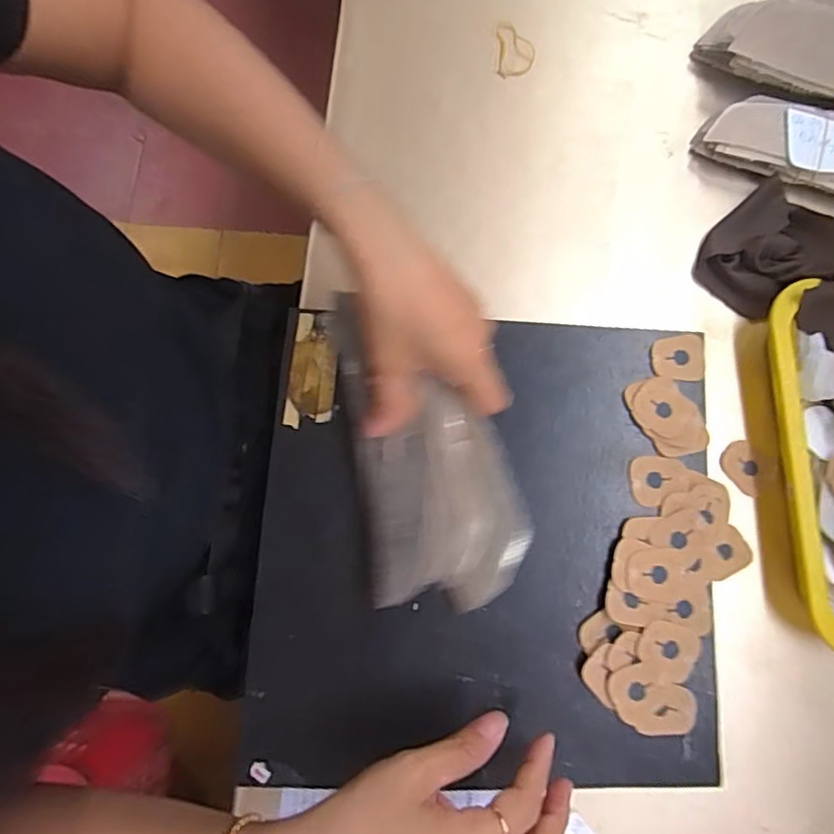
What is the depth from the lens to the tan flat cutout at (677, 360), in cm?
42.2
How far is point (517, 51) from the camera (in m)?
0.50
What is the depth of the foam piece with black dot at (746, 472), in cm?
43.1
